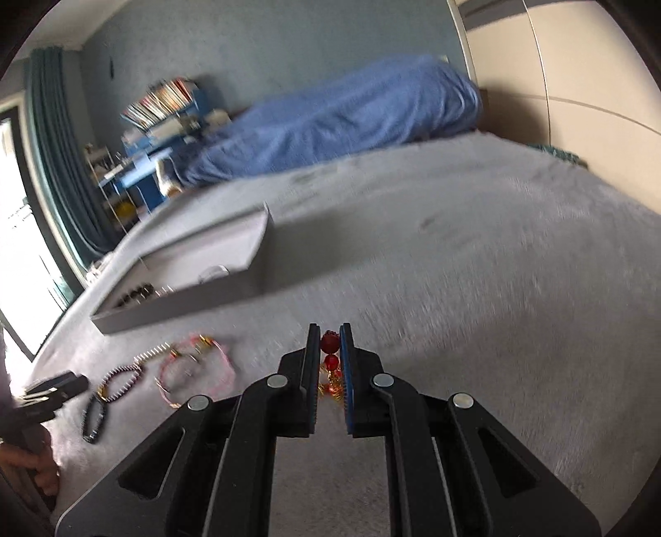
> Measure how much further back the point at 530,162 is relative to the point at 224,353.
19.2 cm
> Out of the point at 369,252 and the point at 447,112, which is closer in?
the point at 369,252
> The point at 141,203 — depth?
176.0 cm
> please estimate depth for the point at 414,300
19.5 cm
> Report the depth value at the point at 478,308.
16.7 cm
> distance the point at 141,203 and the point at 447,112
233.6 cm
